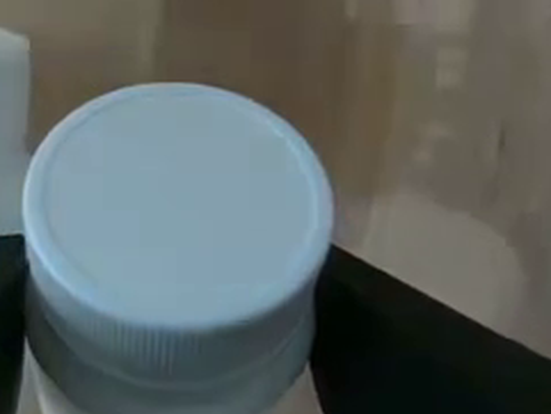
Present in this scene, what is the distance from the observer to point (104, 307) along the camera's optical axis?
0.257 feet

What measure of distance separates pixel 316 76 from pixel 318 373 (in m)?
0.056

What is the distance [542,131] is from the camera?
14.5cm

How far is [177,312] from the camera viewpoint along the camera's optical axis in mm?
80

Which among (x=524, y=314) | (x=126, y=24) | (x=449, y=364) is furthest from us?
(x=524, y=314)

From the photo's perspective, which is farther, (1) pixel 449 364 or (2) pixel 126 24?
(2) pixel 126 24

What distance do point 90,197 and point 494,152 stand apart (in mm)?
86

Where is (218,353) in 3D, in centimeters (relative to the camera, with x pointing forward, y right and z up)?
(8.4, -0.7, -1.6)

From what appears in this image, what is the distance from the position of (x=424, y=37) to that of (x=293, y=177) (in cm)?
5.7

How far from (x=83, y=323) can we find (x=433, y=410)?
0.121ft

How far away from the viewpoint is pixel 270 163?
0.303ft

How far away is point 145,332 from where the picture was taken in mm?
79

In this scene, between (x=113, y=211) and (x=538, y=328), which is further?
(x=538, y=328)

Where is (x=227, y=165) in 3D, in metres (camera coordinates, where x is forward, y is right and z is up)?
(0.091, -0.006, 0.005)

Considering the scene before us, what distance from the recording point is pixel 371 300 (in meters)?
0.092

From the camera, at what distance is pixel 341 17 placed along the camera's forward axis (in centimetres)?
13.5

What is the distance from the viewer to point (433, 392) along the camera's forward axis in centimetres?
8.0

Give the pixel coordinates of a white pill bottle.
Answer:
[177, 229]
